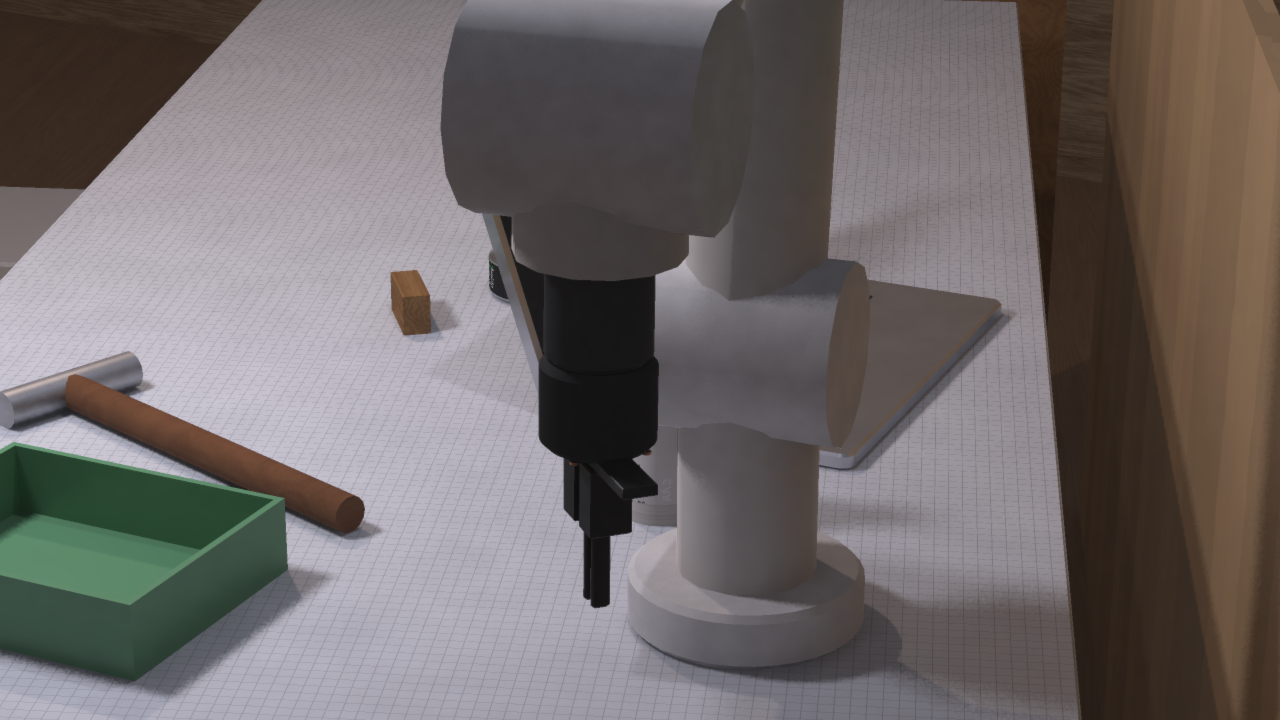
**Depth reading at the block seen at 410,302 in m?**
2.13

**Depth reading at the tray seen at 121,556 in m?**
1.76

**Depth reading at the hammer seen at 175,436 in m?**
1.90

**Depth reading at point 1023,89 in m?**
2.78

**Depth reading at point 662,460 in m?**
1.80

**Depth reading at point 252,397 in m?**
2.02

